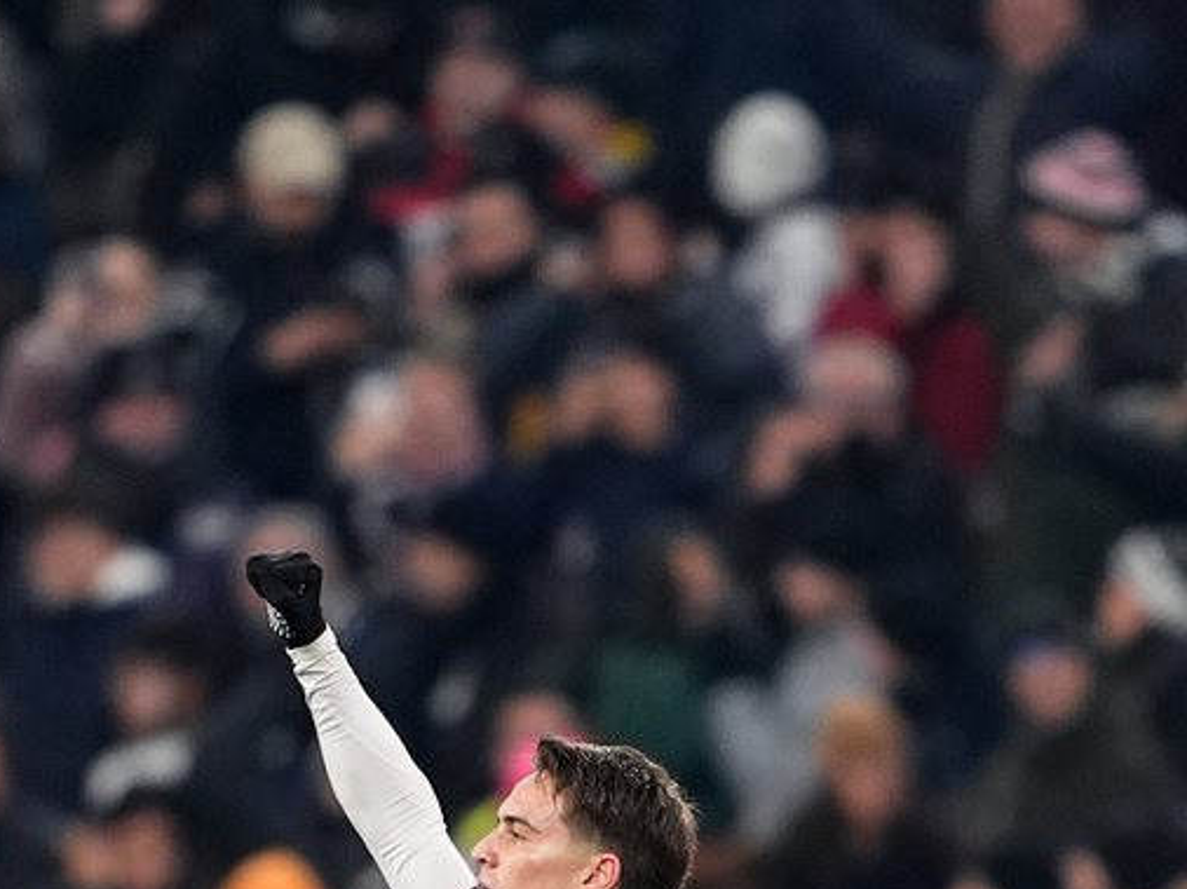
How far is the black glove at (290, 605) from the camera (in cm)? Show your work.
Opposite edges: (290, 550), (290, 649)
Real size ≈ 11.8 cm
Size in the image = 649 - 550 = 99 px
Focal length ≈ 26450 px
Distance from the camera = focal length * real size / size in the image = 26450 * 11.8 / 99 = 3152.6 cm
